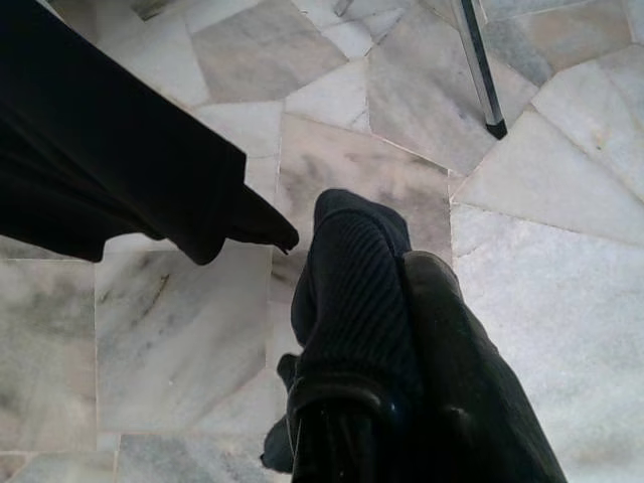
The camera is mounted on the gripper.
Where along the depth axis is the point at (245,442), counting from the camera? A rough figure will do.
around 659 mm
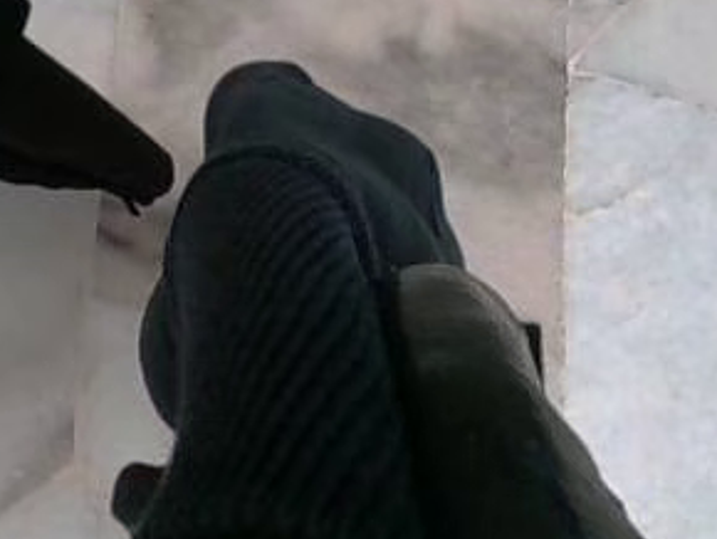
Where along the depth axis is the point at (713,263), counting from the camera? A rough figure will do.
around 692 mm
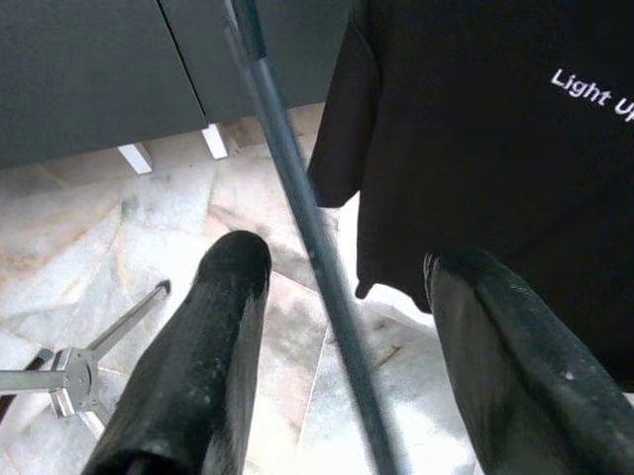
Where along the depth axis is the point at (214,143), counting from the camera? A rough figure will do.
around 966 mm
